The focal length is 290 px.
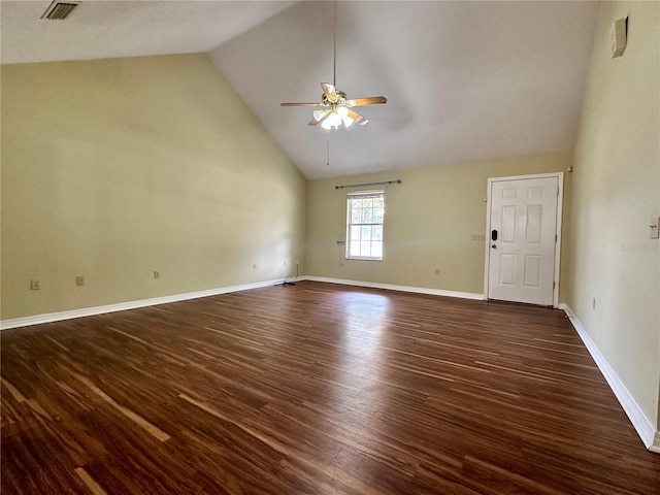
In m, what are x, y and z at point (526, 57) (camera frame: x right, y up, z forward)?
(2.35, 2.28, 3.47)

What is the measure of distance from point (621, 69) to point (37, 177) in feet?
18.0

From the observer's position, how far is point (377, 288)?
613cm

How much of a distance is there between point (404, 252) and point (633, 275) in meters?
4.08

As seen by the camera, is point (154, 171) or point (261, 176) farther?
point (261, 176)

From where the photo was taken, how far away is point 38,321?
3.21m

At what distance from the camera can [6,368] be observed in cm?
214

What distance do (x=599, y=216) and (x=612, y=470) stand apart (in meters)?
2.31

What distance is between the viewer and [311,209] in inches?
283

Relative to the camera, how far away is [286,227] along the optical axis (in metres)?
6.64

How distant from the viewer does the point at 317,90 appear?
15.2 ft

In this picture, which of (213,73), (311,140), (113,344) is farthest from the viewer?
(311,140)

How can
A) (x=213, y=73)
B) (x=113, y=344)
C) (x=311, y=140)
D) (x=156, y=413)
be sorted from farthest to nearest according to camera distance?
(x=311, y=140) → (x=213, y=73) → (x=113, y=344) → (x=156, y=413)

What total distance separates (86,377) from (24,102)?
306cm

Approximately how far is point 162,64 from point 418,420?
5.26 meters

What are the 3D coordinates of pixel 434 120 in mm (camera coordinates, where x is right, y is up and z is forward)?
(1664, 2024, 4613)

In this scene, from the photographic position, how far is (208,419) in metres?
1.59

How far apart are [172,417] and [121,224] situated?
3.23 metres

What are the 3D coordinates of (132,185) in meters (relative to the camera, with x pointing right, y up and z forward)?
(-2.71, 0.86, 3.99)

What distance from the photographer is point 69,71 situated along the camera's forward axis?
3361 millimetres

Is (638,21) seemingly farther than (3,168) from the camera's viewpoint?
No

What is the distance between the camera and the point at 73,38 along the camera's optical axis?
112 inches
